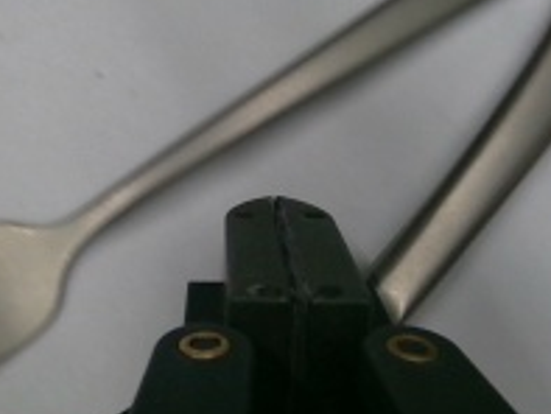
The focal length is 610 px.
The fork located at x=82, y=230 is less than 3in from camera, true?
no
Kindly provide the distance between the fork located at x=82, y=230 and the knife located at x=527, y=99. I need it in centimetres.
About 9.1cm.
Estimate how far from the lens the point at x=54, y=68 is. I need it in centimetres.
That's 11.6cm.
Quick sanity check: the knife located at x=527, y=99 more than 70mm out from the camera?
yes
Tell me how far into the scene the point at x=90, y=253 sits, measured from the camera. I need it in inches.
Its depth is about 4.3in.
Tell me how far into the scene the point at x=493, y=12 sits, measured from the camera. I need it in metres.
That's 0.132m.
